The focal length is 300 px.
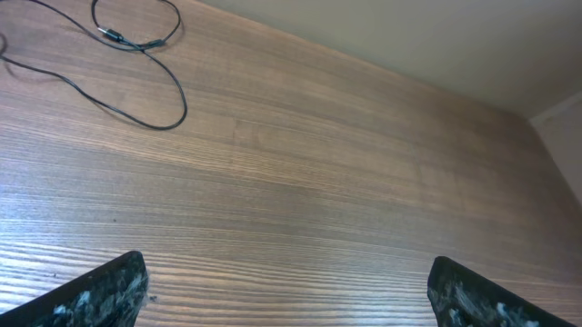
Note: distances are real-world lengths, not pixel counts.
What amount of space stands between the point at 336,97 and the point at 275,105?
0.148m

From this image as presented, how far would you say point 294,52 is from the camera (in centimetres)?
62.3

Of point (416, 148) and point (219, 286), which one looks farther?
point (416, 148)

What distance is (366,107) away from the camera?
629 mm

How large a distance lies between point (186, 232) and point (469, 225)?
52.3 centimetres

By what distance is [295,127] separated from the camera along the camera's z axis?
1.693 feet

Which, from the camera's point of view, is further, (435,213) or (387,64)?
(387,64)

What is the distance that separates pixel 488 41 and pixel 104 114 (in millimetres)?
825

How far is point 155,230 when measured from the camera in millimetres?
346

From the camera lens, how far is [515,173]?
2.429ft

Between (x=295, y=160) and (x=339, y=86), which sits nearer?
(x=295, y=160)

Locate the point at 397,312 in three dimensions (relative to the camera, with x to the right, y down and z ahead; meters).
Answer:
(0.151, 0.211, 0.416)

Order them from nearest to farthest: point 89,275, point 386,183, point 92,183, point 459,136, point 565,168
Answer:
point 89,275 → point 92,183 → point 386,183 → point 459,136 → point 565,168

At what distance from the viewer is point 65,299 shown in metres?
0.062

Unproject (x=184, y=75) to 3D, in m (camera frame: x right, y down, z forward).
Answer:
(-0.174, -0.144, 0.476)

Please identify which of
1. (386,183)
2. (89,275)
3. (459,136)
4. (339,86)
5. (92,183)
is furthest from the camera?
(459,136)

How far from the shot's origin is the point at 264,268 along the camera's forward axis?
37.4 cm

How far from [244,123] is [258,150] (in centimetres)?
5.2

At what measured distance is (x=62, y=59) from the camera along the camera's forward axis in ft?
1.332

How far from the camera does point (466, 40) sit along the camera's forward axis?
700 millimetres

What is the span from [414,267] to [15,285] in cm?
49.6

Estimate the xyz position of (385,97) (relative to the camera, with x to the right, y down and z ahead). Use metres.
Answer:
(0.214, -0.153, 0.674)

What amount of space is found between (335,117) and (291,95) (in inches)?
3.72
